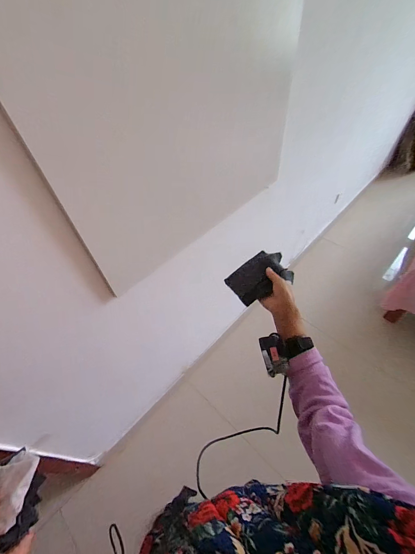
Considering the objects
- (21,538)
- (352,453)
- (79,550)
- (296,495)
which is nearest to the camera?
(296,495)

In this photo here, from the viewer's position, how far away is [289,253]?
1.729 m

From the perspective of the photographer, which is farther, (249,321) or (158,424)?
(249,321)

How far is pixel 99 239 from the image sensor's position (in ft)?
3.503

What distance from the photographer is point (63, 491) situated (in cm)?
105.2

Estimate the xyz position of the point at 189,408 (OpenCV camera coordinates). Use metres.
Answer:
(-0.102, 0.751, 1.455)

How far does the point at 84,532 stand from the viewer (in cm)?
107.5

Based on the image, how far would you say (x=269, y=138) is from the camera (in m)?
0.896

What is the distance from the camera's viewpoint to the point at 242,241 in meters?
1.890

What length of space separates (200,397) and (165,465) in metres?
0.372

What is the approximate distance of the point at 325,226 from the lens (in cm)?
196.9

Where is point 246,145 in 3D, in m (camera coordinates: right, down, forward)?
(0.143, -0.477, 0.928)

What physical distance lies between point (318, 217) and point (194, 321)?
1.169 metres

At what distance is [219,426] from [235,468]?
0.210m

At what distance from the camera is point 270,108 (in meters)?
0.833

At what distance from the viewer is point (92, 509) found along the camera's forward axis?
1.137 m

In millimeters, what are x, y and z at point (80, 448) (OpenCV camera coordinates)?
(-559, 756, 1121)

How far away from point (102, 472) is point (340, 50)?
2804 millimetres

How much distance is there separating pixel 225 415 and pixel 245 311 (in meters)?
0.614

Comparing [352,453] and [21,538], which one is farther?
[21,538]

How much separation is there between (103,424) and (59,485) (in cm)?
25.6

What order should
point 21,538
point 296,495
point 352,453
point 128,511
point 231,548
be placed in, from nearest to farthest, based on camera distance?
point 231,548 < point 296,495 < point 352,453 < point 21,538 < point 128,511

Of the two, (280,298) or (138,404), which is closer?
(280,298)
